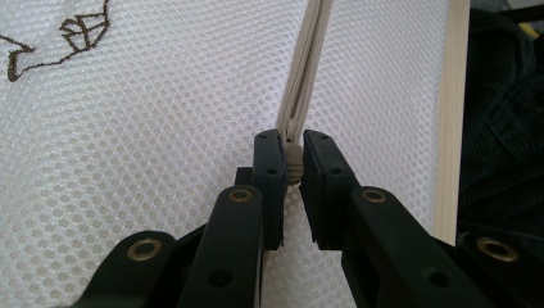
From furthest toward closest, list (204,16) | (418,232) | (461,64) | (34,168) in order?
(461,64) > (204,16) > (34,168) > (418,232)

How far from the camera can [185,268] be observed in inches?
2.59

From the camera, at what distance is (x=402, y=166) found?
148 mm

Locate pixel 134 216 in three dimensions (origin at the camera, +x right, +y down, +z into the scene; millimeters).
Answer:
(-58, 26, 115)

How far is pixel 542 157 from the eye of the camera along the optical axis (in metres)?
0.194

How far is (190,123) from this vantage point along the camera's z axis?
13.1 centimetres

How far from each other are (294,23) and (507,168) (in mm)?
181

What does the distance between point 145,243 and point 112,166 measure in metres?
0.073

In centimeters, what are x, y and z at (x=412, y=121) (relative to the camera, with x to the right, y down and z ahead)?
(7.9, -1.9, 15.7)

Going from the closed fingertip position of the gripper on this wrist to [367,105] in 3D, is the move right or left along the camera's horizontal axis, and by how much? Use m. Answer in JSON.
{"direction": "right", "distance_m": 0.043}

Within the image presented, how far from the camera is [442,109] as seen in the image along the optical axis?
0.163 m

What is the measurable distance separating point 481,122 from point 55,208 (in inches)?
9.58

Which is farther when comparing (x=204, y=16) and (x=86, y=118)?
(x=204, y=16)

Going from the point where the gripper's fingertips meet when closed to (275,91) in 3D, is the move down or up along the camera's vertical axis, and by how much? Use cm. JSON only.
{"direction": "up", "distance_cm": 3.3}

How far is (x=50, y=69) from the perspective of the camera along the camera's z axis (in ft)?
0.408

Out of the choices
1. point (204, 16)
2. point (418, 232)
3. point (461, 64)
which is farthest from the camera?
point (461, 64)

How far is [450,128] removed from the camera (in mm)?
161

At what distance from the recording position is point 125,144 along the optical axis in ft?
0.402

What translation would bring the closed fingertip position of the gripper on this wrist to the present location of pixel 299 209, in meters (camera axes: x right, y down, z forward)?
(0.002, 0.022, 0.008)

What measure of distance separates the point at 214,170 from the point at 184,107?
34mm

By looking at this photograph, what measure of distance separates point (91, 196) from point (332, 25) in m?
0.153

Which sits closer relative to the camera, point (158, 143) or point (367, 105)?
point (158, 143)

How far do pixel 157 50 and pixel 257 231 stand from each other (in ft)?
0.378

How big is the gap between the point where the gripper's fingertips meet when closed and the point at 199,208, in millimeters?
48

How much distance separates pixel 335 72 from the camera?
0.505 feet

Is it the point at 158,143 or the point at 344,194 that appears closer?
the point at 344,194

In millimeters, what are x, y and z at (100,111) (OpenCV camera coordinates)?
(-77, -19, 124)
